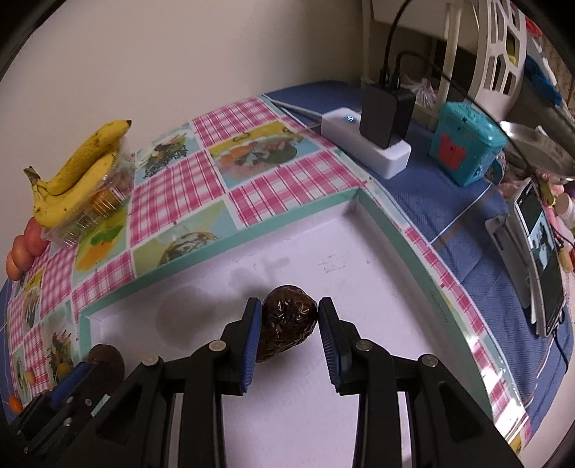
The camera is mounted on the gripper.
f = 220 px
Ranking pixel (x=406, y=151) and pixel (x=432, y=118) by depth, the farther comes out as pixel (x=432, y=118).
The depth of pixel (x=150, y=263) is 18.5 centimetres.
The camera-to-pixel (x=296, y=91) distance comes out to 37.1 centimetres.
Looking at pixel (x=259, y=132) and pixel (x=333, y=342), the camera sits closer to pixel (x=333, y=342).
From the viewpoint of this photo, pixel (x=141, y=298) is 16.2 centimetres away.
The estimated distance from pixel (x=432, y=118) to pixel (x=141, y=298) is 49.3 centimetres.
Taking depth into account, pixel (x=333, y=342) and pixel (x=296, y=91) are 43.4 centimetres apart.
